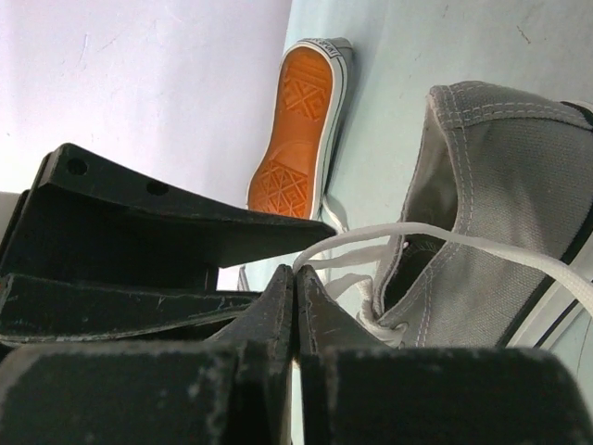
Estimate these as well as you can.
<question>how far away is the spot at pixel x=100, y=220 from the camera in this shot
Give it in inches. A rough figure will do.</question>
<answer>7in</answer>
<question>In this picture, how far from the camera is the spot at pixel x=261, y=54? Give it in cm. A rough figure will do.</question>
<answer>73cm</answer>
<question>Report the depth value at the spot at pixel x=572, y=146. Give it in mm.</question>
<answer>126mm</answer>
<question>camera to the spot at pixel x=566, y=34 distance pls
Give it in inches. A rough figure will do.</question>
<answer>7in</answer>
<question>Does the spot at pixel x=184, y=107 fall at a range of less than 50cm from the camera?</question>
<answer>no</answer>
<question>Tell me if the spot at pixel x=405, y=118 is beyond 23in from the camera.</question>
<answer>no</answer>
